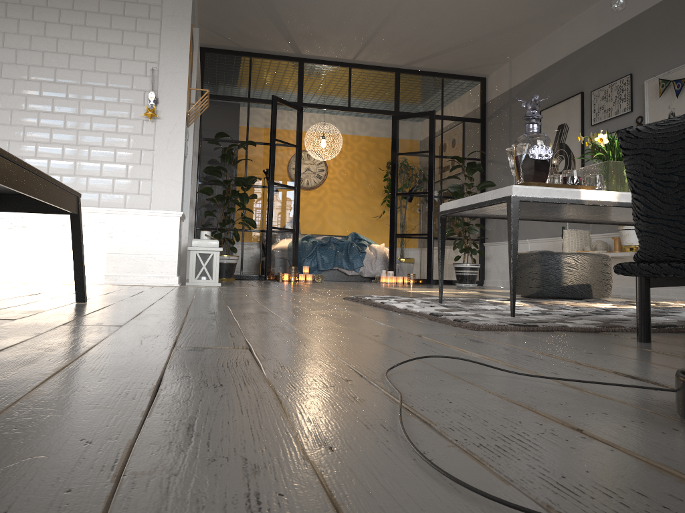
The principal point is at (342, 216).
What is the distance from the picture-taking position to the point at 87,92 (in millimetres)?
4651

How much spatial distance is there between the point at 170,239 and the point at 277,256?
273cm

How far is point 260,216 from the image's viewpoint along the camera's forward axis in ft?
25.2

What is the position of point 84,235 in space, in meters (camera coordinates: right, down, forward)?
(-2.00, 0.15, 4.59)

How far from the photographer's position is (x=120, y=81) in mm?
4714

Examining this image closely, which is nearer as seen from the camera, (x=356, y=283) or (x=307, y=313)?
(x=307, y=313)

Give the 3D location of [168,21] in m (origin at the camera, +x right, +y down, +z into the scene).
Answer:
(-1.42, -1.60, 4.84)

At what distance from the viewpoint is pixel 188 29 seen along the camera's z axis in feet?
16.0

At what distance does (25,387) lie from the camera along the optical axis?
0.80m

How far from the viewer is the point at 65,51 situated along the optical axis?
4637mm

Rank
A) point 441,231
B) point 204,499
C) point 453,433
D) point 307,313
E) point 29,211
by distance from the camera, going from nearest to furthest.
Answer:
point 204,499, point 453,433, point 307,313, point 29,211, point 441,231

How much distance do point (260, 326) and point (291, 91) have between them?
650 cm

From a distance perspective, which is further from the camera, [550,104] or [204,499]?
[550,104]

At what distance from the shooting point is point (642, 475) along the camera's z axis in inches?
20.5

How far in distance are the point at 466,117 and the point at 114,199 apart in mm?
5358

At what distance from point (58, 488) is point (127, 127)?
4594 mm

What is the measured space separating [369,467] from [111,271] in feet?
14.7

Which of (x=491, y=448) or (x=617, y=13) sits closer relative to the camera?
(x=491, y=448)

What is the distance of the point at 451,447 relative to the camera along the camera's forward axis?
59cm

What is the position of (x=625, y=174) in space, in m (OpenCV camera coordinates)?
(1.24, -0.18, 2.61)

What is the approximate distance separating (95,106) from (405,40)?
3987 millimetres

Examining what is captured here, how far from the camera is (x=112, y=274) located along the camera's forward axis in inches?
181

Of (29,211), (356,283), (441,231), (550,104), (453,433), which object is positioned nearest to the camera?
(453,433)
